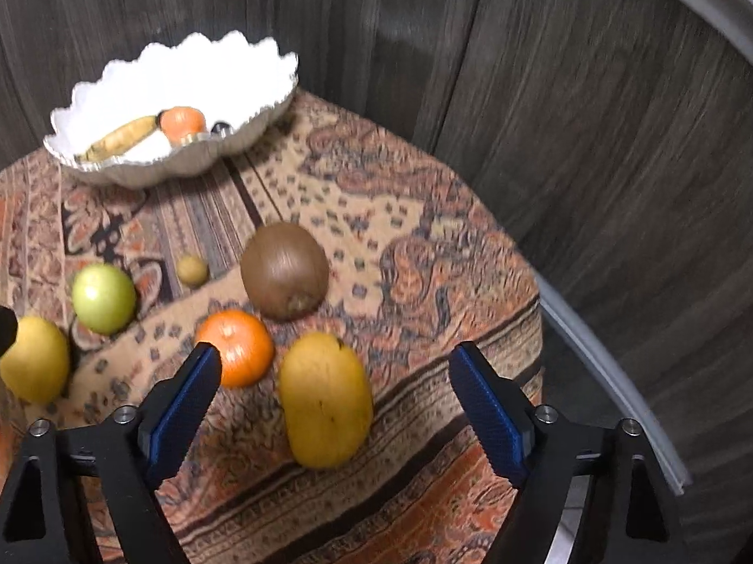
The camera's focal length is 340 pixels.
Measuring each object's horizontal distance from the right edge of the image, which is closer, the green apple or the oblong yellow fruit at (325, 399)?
the oblong yellow fruit

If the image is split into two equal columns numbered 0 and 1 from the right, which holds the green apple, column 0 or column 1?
column 1

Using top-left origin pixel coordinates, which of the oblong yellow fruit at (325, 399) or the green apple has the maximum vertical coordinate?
the oblong yellow fruit

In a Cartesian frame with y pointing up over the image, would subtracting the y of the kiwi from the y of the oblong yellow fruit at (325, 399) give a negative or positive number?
negative

